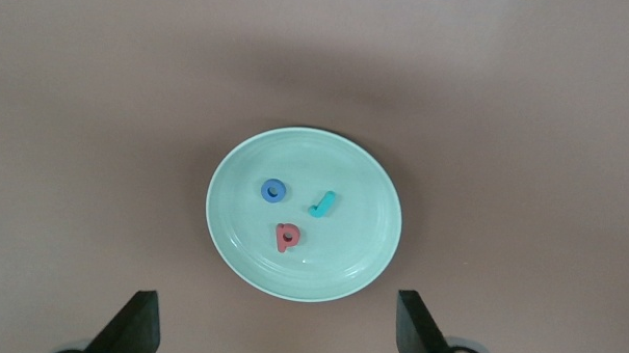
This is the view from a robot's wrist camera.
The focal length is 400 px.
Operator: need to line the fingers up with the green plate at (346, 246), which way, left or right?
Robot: right
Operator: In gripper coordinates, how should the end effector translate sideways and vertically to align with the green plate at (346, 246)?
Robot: 5.5 cm right; 6.8 cm down
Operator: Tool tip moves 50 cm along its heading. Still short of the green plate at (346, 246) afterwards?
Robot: no
